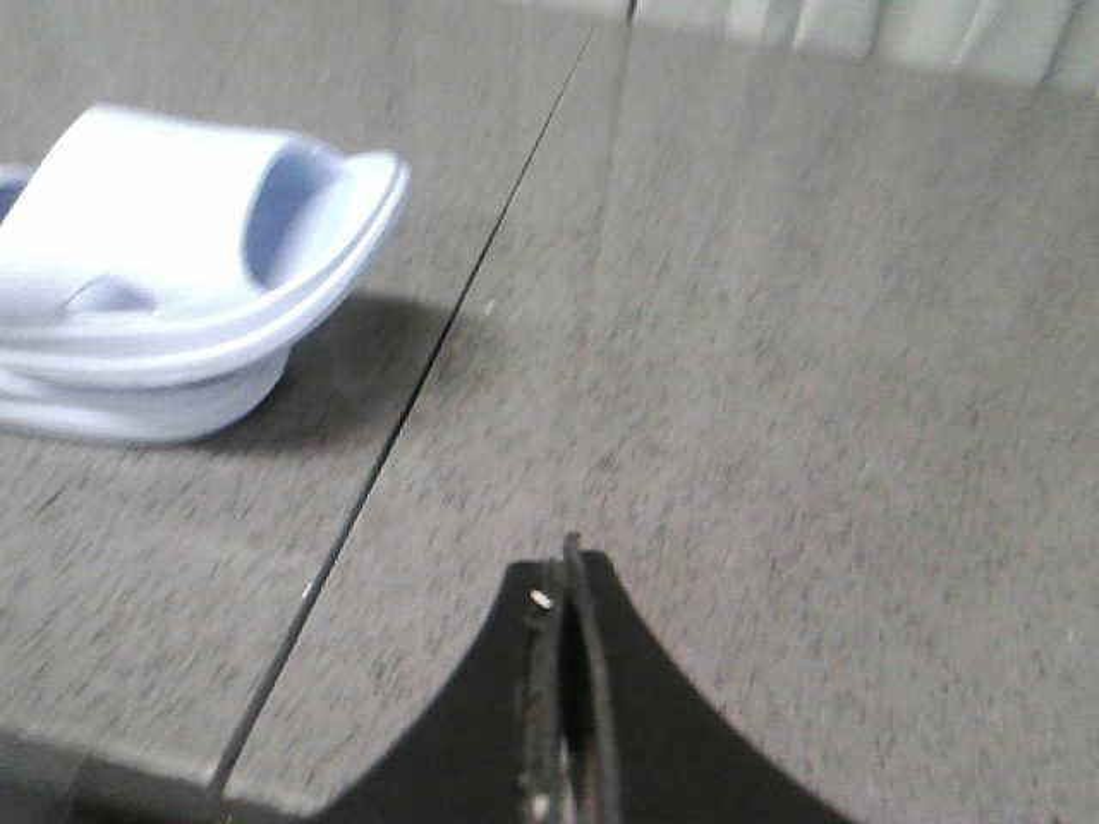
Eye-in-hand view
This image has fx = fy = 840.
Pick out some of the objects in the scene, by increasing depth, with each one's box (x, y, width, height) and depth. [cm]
- white slipper: [0, 106, 407, 282], 27.8 cm
- white slipper: [0, 350, 287, 95], 30.8 cm

